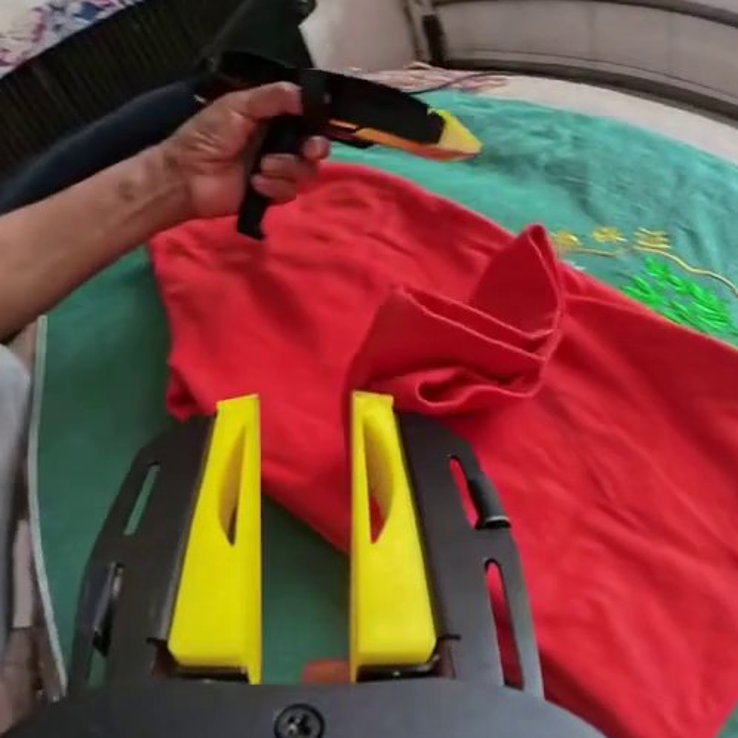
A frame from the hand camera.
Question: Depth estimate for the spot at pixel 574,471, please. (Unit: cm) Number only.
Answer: 22.3

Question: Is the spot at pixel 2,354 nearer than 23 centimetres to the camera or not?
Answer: no

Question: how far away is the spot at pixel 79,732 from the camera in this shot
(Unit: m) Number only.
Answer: 0.032

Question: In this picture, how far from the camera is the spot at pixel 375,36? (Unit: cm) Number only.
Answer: 134.5

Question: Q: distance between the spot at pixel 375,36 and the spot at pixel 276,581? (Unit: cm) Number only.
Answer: 179.9

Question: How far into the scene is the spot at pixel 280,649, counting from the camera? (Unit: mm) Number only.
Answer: 195

